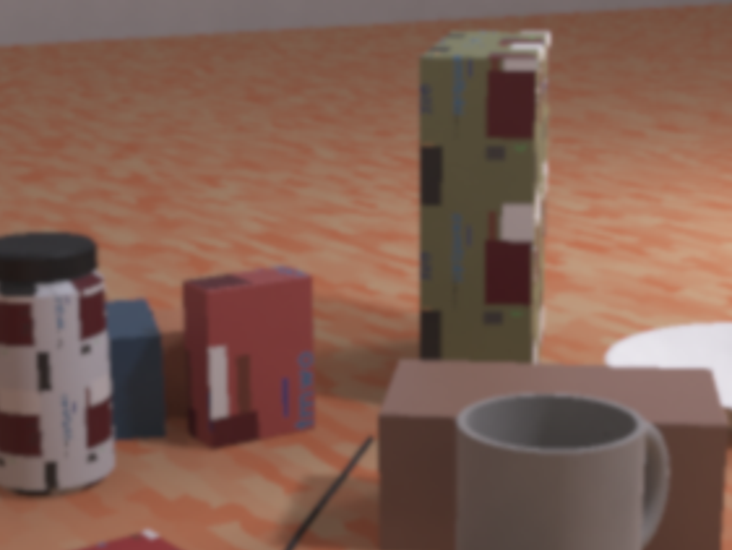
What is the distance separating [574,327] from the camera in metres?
1.12

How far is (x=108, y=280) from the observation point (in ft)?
4.16

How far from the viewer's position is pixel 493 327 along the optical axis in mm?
917

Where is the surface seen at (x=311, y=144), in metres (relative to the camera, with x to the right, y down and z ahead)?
(-0.066, -0.158, 1.958)

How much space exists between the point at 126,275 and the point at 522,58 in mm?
505

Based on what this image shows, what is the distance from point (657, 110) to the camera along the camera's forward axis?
224.0 cm

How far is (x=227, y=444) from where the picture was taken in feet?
2.87

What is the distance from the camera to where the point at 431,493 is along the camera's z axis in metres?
0.72

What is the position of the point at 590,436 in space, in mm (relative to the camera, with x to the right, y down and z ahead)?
(93, 67, 660)

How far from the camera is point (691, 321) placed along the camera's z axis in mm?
1128

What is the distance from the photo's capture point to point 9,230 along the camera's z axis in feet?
4.80

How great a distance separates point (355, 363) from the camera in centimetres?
103.3

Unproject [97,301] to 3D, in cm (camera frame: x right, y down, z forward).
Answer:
(-13.4, 1.3, 79.7)
